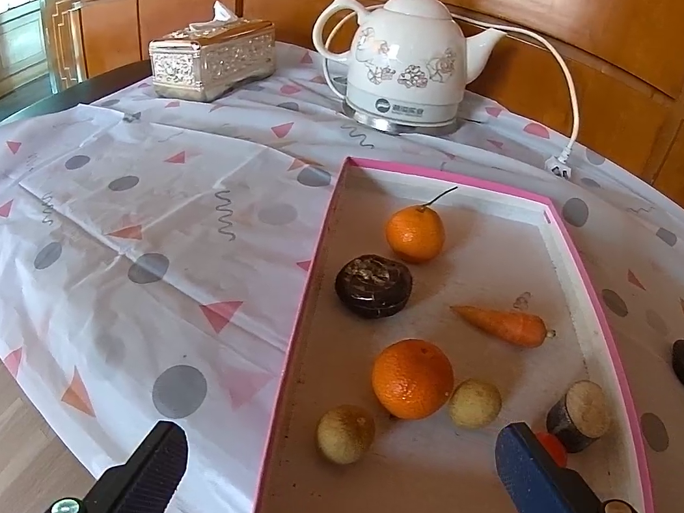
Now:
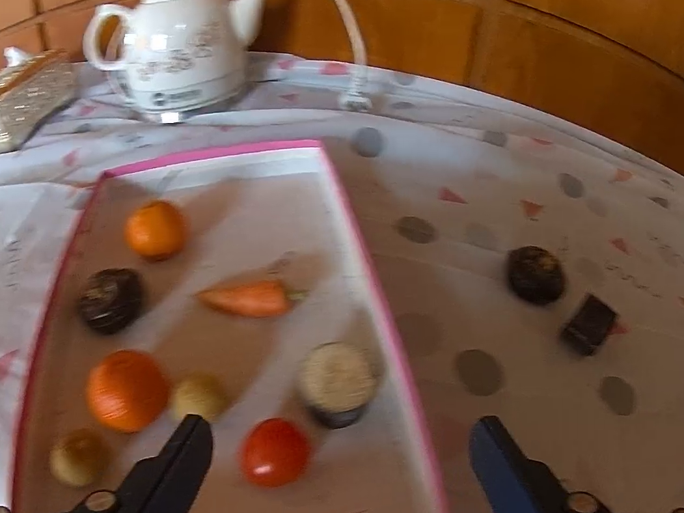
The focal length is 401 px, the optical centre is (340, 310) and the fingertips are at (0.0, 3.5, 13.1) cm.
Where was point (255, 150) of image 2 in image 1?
[494, 189]
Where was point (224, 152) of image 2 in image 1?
[462, 180]
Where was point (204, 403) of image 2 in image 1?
[490, 407]
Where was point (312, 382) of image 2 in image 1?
[574, 409]
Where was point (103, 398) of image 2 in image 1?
[401, 381]
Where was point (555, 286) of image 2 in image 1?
out of view
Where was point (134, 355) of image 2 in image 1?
[434, 347]
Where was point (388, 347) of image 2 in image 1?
[618, 397]
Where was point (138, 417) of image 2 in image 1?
[427, 408]
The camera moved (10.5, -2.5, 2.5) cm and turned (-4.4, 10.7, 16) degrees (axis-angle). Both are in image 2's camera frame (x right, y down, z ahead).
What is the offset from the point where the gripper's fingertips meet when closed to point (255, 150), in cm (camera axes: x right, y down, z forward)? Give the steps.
Same point in image 1: (494, 189)
Lens distortion: too large to triangulate
Depth ≈ 30.1 cm
Right of the camera ≈ -6.9 cm
Down from the camera ≈ -13.0 cm
Offset = (right, down, depth) - fingertips = (-6.9, -13.0, 30.1) - (0.0, 3.5, 13.1) = (-6.9, -16.5, 17.0) cm
If I closed now, would that point be between the fingertips? no
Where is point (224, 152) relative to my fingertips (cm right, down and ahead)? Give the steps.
Same point in image 1: (462, 180)
Lens distortion: too large to triangulate
Depth ≈ 29.7 cm
Right of the camera ≈ -9.4 cm
Down from the camera ≈ -12.8 cm
Offset = (right, down, depth) - fingertips = (-9.4, -12.8, 29.7) - (0.0, 3.5, 13.1) = (-9.4, -16.3, 16.6) cm
If I closed now, would that point be between the fingertips? no
